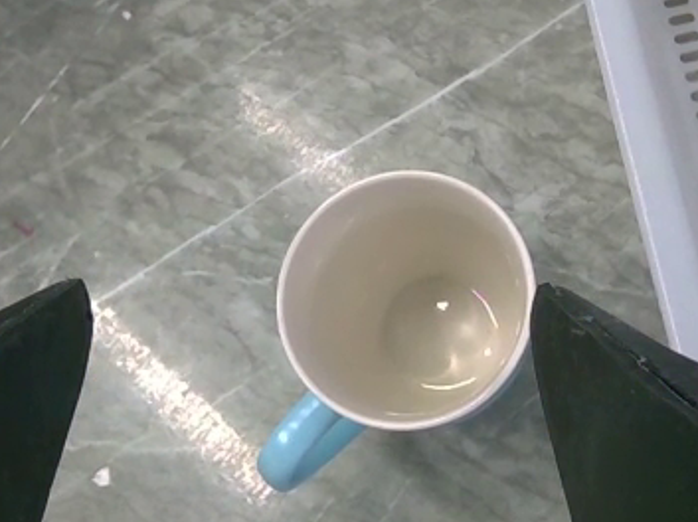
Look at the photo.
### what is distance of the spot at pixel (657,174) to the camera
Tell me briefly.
Estimated at 9.2 inches.

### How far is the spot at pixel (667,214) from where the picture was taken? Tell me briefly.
9.1 inches or so.

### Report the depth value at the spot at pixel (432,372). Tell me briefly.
The spot at pixel (432,372) sits about 13.1 inches away.

